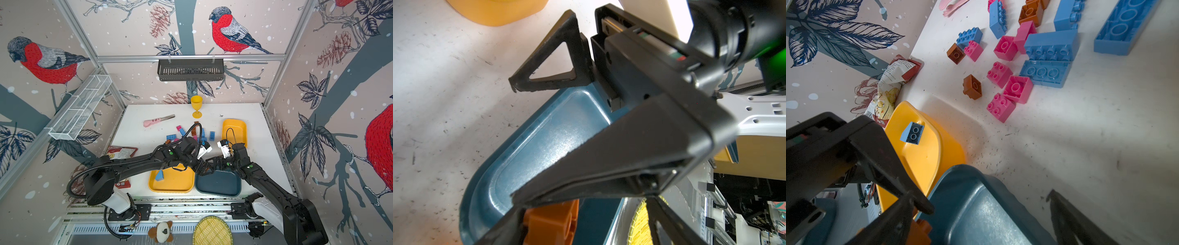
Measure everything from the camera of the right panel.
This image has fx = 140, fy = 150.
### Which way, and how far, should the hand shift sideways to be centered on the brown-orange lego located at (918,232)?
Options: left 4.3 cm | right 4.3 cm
left 4.3 cm

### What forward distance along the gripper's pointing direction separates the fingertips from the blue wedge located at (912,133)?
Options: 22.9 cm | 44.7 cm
22.9 cm

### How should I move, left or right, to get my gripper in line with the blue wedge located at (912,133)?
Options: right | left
left

